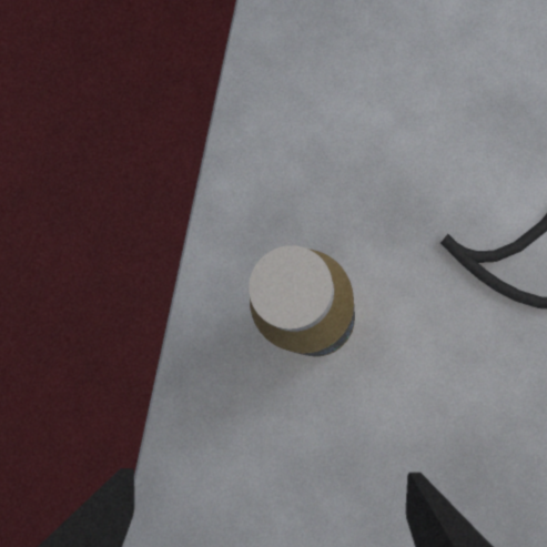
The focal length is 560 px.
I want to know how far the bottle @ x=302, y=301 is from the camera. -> Looks like 19.7 centimetres.
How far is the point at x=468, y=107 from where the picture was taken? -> About 32.7 centimetres.
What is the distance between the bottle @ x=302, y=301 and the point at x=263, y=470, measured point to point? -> 15.2 centimetres
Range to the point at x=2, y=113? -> Its depth is about 125.3 centimetres.
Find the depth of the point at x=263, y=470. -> 31.0 centimetres.
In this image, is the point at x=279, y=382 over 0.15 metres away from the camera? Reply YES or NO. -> YES
